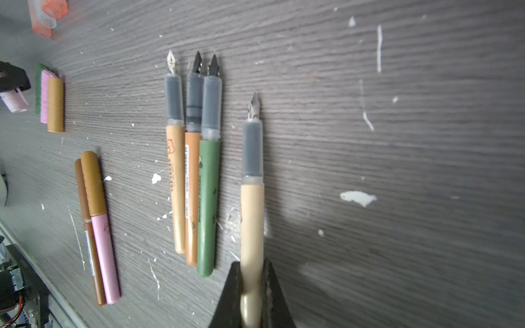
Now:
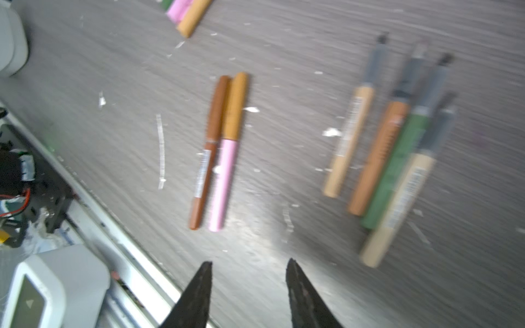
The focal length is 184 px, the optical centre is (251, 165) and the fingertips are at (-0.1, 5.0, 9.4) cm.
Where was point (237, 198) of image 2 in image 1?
[122, 265]
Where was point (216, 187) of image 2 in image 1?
[100, 262]
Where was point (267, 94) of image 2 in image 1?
[112, 160]
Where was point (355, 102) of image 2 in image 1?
[162, 141]
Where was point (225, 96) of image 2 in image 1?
[82, 177]
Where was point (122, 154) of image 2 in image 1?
[61, 247]
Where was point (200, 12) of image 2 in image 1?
[59, 109]
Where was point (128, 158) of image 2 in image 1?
[64, 249]
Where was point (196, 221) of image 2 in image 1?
[101, 296]
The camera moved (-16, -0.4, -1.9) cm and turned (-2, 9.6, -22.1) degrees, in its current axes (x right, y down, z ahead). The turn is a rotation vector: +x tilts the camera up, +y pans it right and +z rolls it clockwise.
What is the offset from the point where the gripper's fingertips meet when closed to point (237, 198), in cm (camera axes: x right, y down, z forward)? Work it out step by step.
Match in image 1: (122, 265)
Lens distortion: small
With the camera's turn undone = (122, 265) rotated by (2, -9.6, 22.1) degrees = (39, 203)
Disparity in x = 39 - 237 = -198 px
Pixels from centre = 39 - 251 = -212 px
Depth = (focal length * move right - pixels from centre * move ahead) / disparity = (184 * (-16) - (-212) * (-1.9)) / (-198) = (-2944 - 402.8) / (-198) = -3346.8 / (-198) = 16.9 cm
Right of the camera: about -1.3 cm
Down from the camera: about 2.8 cm
From the fingertips = (right, down, depth) - fingertips = (-1.3, 2.8, 16.9) - (-0.1, 5.0, 9.4) = (-1.2, -2.2, 7.5) cm
Is that point where the fingertips would close? no
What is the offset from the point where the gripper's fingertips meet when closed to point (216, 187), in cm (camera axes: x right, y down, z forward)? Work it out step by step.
Match in image 1: (100, 262)
Lens distortion: small
With the camera's turn undone = (100, 262) rotated by (2, -9.6, 22.1) degrees = (11, 191)
Disparity in x = 11 - 216 = -205 px
Pixels from centre = 11 - 251 = -240 px
Depth = (focal length * move right - pixels from centre * move ahead) / disparity = (184 * (-16) - (-240) * (-1.9)) / (-205) = (-2944 - 456) / (-205) = -3400 / (-205) = 16.6 cm
Right of the camera = (x - centre x) * depth / focal length = (216 - 251) * 16.6 / 184 = -3.2 cm
Down from the camera = (y - centre y) * depth / focal length = (187 - 165) * 16.6 / 184 = 2.0 cm
From the fingertips = (right, down, depth) - fingertips = (-3.2, 2.0, 16.6) - (-0.1, 5.0, 9.4) = (-3.1, -3.0, 7.2) cm
Is that point where the fingertips would close? no
